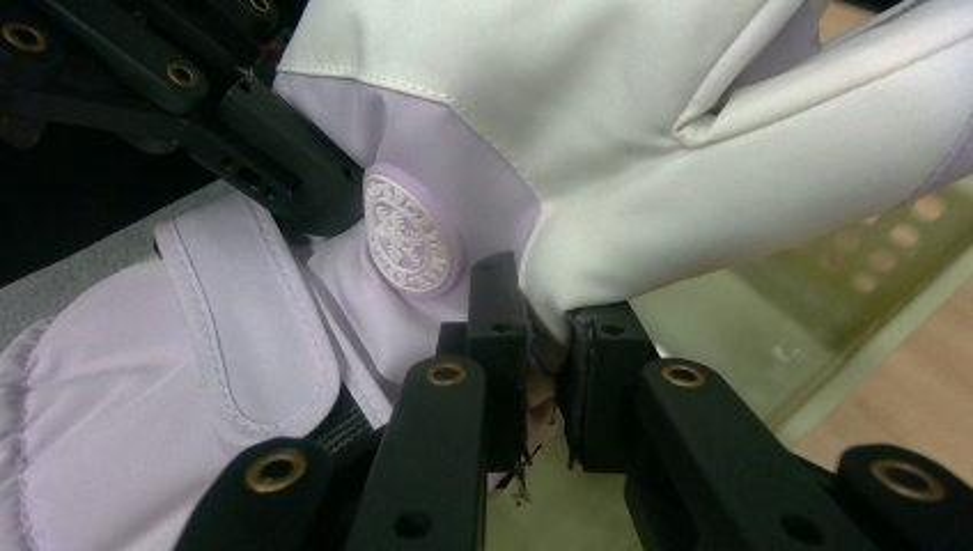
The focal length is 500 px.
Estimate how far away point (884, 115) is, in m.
0.062
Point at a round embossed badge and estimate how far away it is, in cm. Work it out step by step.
Location: (414, 251)
Edge pixels: (402, 175), (418, 291)
Size in pixels = √((418 − 402)² + (291 − 175)²) = 117 px
Physical size ≈ 2.3 cm
Distance from the camera = focal length × physical size / size in pixels = 500 × 2.3 / 117 = 9.8 cm
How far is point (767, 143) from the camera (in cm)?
6.8
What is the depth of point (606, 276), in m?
0.086
